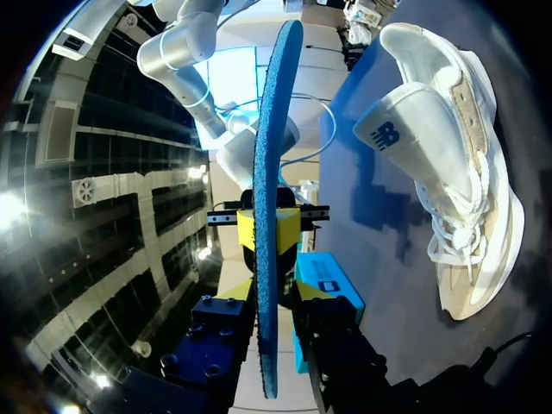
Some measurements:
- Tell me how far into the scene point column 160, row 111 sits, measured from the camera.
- 347.0 cm
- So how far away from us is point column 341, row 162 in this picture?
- 59.2 cm
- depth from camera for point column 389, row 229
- 30.4 cm
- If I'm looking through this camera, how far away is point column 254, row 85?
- 133.8 cm
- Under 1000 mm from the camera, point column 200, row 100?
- yes
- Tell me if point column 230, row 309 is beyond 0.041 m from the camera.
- yes
